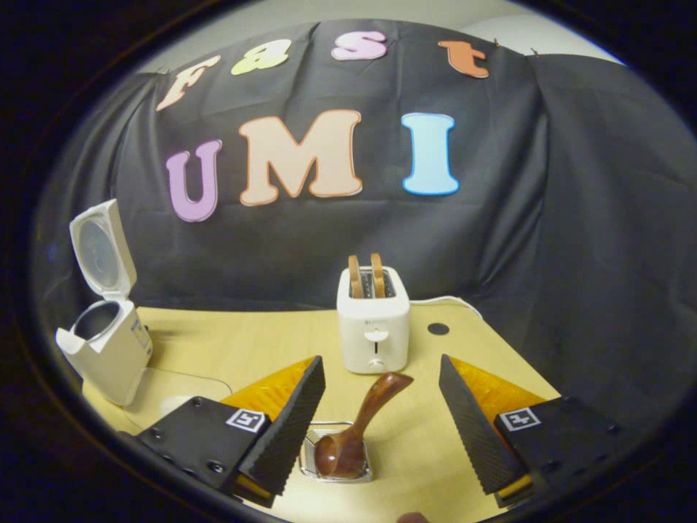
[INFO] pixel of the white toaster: <372, 322>
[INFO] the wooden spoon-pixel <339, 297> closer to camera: the wooden spoon
